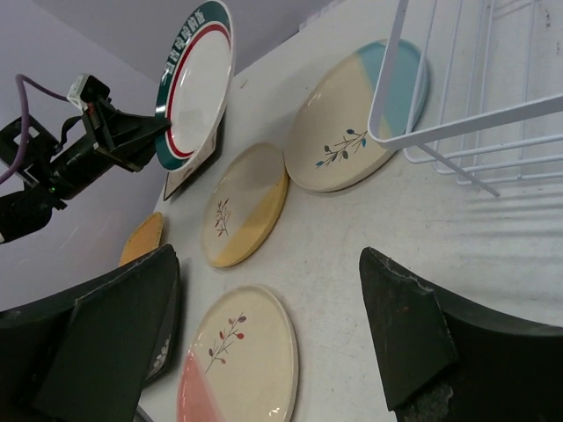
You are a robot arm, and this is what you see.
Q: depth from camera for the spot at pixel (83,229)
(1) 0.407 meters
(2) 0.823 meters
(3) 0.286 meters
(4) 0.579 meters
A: (2) 0.823 meters
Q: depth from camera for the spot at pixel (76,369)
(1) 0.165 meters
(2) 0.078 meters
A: (2) 0.078 meters
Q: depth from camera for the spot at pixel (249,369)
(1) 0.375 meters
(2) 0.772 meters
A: (1) 0.375 meters
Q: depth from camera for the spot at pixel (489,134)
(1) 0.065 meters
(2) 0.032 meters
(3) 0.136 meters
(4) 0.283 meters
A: (4) 0.283 meters
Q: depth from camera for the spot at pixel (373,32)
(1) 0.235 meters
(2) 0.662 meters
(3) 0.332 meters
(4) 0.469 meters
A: (4) 0.469 meters
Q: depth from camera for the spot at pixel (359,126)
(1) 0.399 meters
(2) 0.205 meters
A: (1) 0.399 meters
